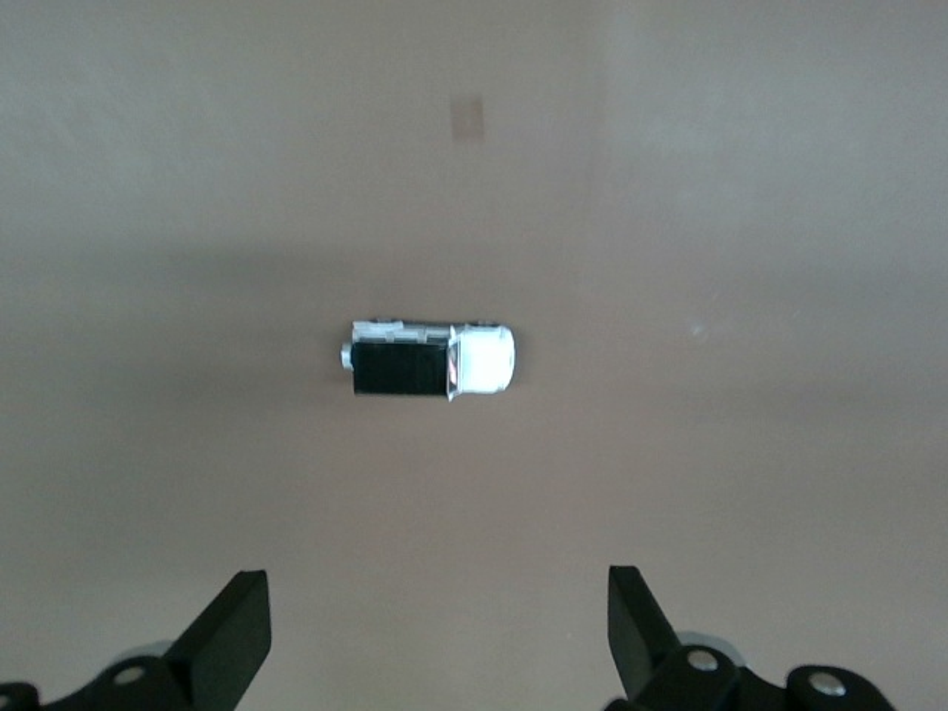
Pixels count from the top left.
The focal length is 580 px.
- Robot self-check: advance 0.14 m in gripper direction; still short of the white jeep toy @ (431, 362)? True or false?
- true
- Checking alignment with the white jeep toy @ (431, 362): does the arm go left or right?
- Left, I think.
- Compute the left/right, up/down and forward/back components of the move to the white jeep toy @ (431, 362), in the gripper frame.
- The gripper should go 0.025 m left, 0.039 m up and 0.265 m forward.
